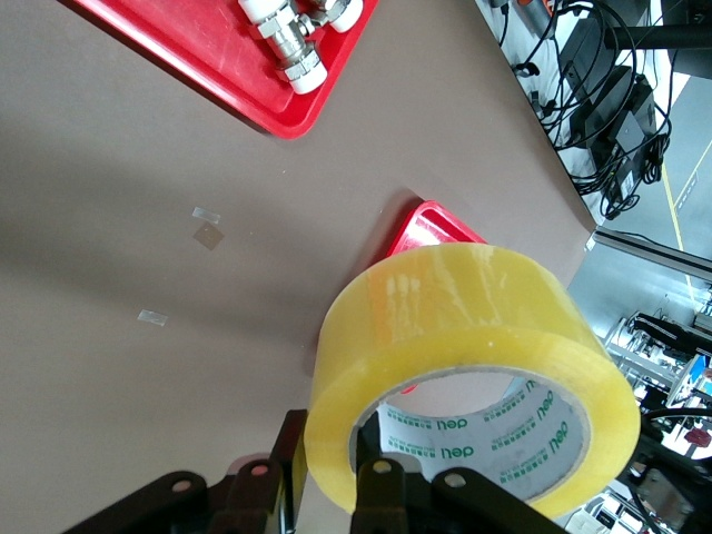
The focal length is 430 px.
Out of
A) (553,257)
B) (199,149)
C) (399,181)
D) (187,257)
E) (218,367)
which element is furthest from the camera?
(553,257)

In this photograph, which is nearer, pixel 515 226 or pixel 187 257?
pixel 187 257

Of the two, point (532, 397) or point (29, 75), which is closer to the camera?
point (532, 397)

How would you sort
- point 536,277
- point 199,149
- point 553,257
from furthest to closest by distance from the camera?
point 553,257, point 199,149, point 536,277

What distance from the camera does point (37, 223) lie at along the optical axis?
38.6 cm

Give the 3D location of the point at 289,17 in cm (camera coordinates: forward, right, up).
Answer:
(40.3, -6.6, 24.0)

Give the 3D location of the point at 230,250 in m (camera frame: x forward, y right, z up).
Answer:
(0.521, -0.156, 0.025)

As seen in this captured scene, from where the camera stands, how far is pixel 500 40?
67.0 cm

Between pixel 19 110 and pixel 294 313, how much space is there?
0.38 m

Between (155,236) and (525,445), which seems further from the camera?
(155,236)

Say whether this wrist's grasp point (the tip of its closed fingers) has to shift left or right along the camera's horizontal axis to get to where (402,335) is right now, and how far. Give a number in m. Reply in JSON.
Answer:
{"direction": "right", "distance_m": 0.022}

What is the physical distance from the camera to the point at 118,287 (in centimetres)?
45.4

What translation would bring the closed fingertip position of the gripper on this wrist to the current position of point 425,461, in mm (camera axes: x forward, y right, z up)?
(15, 38, -17)

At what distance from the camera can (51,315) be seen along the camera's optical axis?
0.42 m

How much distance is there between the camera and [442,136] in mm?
675

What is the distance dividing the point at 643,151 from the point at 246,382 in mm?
1102

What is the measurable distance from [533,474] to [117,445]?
53.7 cm

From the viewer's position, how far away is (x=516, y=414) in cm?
18.1

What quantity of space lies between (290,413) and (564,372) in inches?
3.71

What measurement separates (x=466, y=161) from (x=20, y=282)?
63.7cm

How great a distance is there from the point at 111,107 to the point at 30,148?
0.07 metres

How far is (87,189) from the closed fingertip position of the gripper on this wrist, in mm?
367

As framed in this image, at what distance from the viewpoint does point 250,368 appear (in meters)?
0.61

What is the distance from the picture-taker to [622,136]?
0.95m

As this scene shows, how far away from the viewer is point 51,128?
366 millimetres

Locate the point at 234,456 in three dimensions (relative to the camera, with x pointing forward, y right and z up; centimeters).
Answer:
(66.4, -19.4, -28.6)

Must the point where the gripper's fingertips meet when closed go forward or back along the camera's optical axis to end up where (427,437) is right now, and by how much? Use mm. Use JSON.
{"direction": "forward", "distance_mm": 25}
